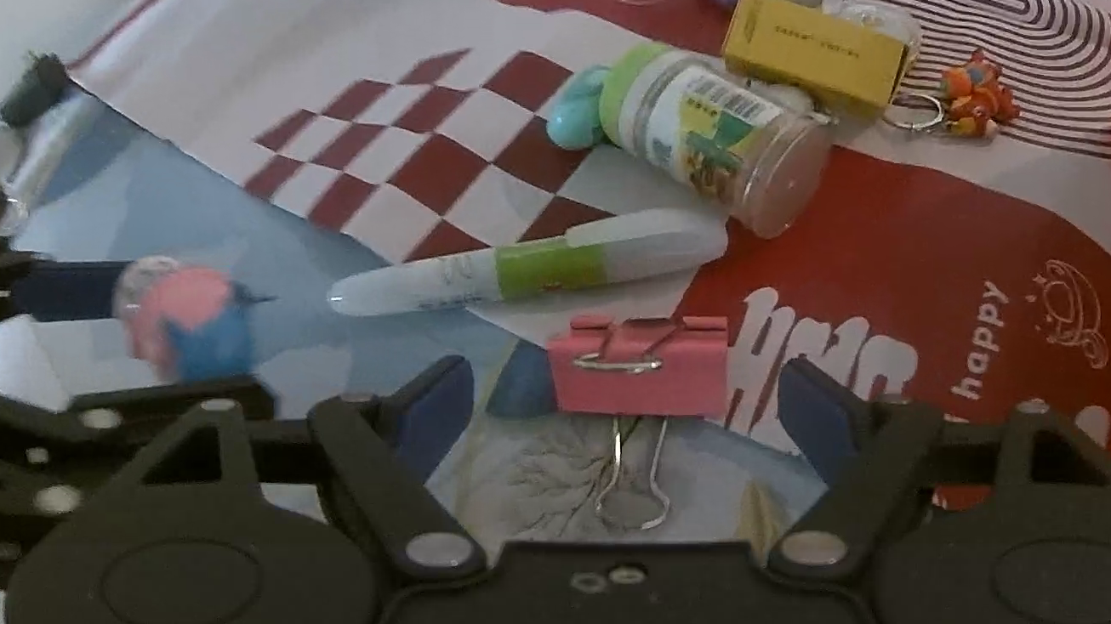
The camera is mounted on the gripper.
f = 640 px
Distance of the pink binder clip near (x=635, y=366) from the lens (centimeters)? It's roughly 17.2 centimeters from the lens.
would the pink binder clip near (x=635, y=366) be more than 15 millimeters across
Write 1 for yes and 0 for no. 1
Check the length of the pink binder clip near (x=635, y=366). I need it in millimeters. around 50 millimeters
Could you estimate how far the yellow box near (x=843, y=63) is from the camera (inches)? Close to 9.2 inches.
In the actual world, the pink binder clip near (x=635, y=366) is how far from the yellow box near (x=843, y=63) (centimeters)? About 14.6 centimeters apart.
